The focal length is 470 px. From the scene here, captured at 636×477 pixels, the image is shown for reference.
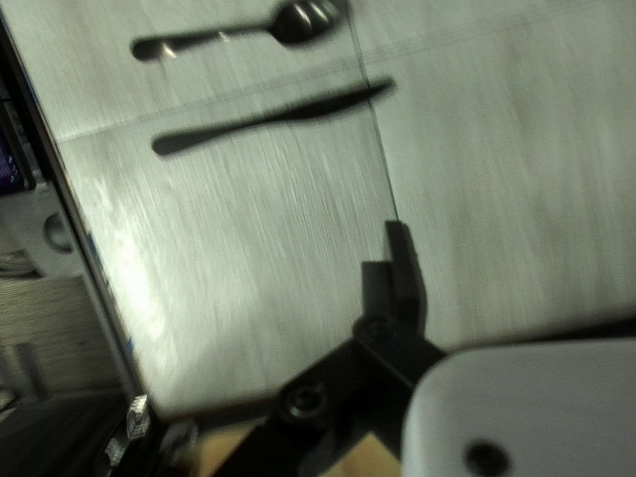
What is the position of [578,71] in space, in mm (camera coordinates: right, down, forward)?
(254, -163, 445)

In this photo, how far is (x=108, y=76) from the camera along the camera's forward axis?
48.1cm

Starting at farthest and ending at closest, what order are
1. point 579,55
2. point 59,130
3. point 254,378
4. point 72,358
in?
point 72,358
point 254,378
point 59,130
point 579,55

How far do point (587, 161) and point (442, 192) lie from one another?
0.151 metres

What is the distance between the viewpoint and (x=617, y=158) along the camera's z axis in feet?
1.533

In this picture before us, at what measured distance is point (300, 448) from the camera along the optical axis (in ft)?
0.306

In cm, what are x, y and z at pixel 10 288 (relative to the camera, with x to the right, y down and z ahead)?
(-97.3, 15.9, 158.0)

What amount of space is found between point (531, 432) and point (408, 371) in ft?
0.102

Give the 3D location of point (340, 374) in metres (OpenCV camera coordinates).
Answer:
(0.005, 0.030, 0.104)

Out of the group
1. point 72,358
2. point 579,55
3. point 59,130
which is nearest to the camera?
point 579,55

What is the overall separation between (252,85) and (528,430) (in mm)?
452

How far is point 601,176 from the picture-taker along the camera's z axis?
1.557ft

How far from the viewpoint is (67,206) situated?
1.730ft

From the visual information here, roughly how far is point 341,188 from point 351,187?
0.037 ft

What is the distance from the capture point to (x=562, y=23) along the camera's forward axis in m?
0.433

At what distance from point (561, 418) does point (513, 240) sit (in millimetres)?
467

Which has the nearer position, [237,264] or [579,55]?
[579,55]

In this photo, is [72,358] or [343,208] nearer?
[343,208]

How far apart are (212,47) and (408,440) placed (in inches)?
18.10

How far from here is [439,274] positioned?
20.45 inches

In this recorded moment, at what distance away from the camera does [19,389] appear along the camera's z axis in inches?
66.66

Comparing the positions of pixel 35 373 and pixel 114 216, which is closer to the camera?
pixel 114 216

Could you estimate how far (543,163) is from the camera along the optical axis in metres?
0.475
